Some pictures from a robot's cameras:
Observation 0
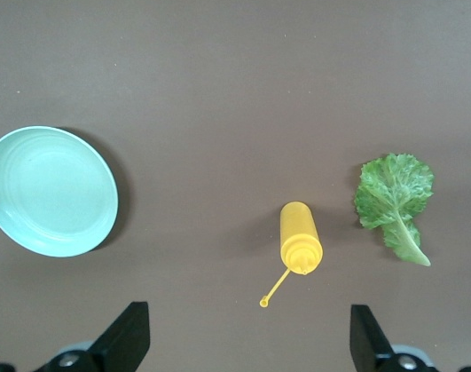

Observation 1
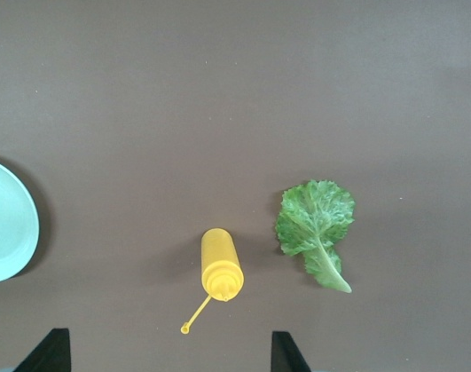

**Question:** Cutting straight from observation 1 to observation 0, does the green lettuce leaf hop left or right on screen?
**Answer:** Right

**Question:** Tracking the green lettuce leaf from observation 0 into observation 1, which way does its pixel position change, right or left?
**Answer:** Left

